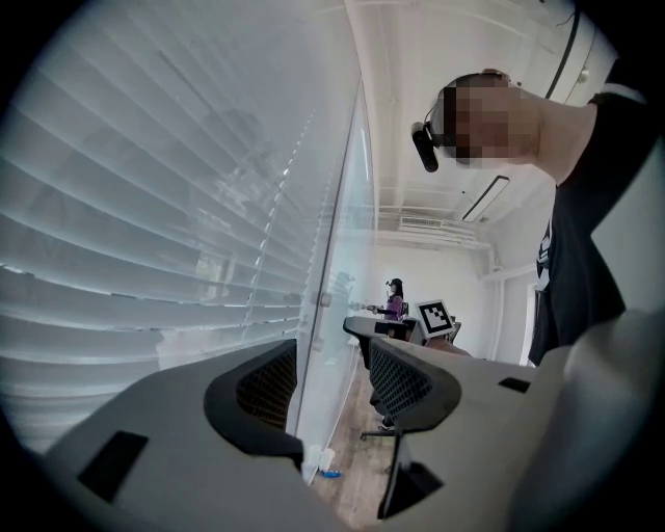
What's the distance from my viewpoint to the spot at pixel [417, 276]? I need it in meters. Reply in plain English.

Around 3.31 m.

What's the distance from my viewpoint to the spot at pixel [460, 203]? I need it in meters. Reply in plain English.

Around 2.46 m.

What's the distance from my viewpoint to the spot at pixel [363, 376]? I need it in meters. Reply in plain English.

Around 2.11 m.

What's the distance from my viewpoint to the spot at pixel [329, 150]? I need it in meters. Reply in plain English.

Around 0.30 m.

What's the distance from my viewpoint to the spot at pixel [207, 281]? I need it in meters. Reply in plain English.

Around 0.11 m.

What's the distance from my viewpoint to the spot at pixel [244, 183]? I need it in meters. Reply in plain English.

Around 0.13 m.

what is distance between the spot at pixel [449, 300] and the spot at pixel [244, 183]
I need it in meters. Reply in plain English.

I get 3.98 m.

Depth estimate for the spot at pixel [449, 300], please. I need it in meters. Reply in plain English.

Its depth is about 2.95 m.

